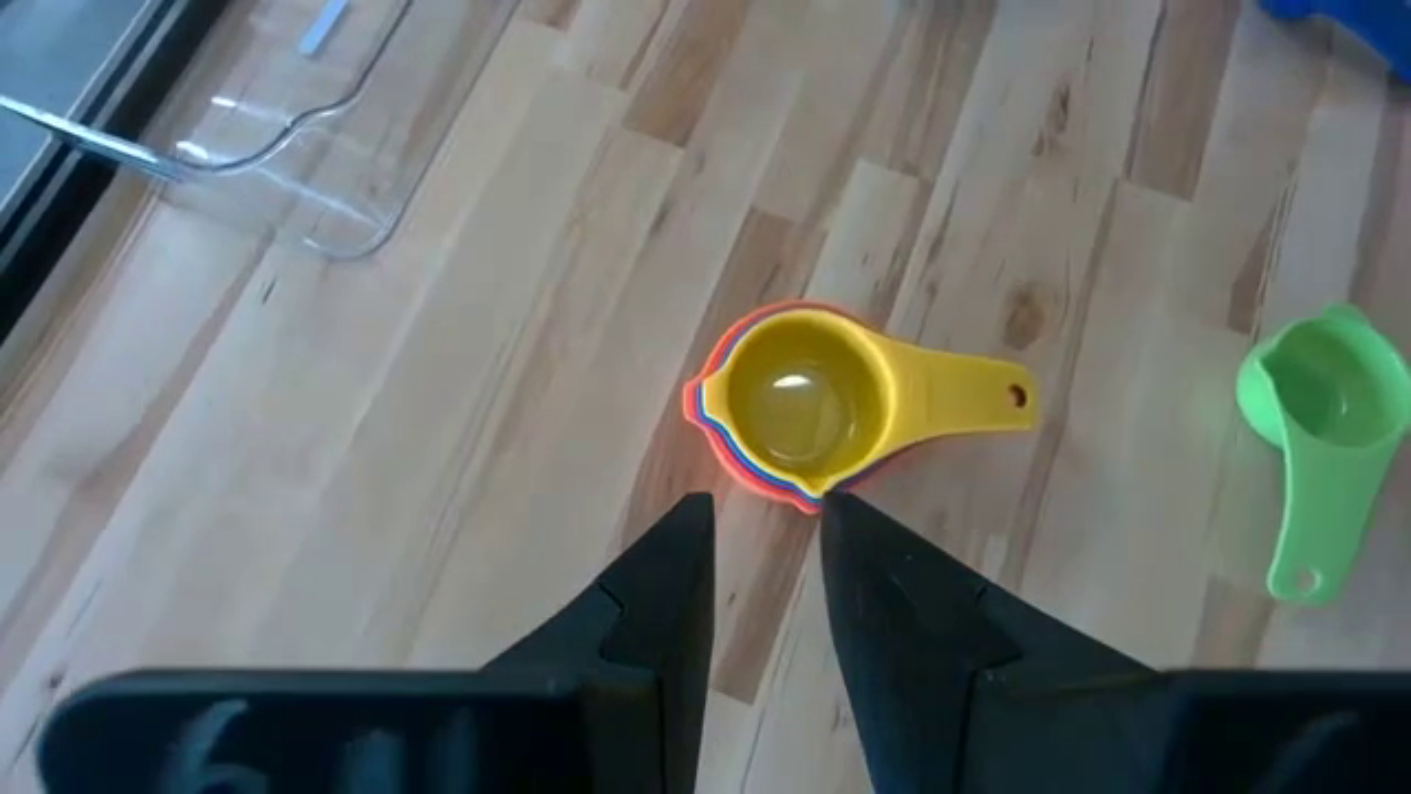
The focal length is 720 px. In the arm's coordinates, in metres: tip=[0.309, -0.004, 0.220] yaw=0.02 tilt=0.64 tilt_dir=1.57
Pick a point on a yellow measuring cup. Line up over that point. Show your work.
Yellow measuring cup: pixel (816, 395)
Where the gripper would land: (728, 587)
Gap right in the picture ~ 0.038 m
Gap up in the picture ~ 0.080 m
Picture right, in the arm's axes = (cos(yaw), sin(yaw)) = (cos(0.02), sin(0.02)) = (1.000, 0.020)
Picture up, in the arm's axes = (-sin(yaw), cos(yaw)) = (-0.020, 1.000)
Move = gap right * picture right + gap up * picture up = 0.038 * (1.000, 0.020) + 0.080 * (-0.020, 1.000) = (0.036, 0.081) m
New position = tip + move = (0.309, -0.004) + (0.036, 0.081) = (0.345, 0.077) m
Length of the move = sqrt(0.036**2 + 0.081**2) = 0.089 m
Lined up before the move (within 0.02 m)? 0.089 >= 0.02, so no
